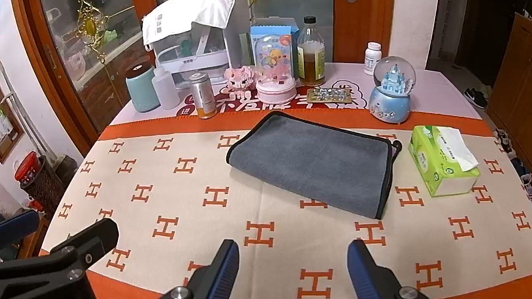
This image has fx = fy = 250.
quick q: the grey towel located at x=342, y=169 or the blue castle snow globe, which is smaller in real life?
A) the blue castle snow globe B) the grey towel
A
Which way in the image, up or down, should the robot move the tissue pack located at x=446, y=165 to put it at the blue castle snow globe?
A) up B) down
A
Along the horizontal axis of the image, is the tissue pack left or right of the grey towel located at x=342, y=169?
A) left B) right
B
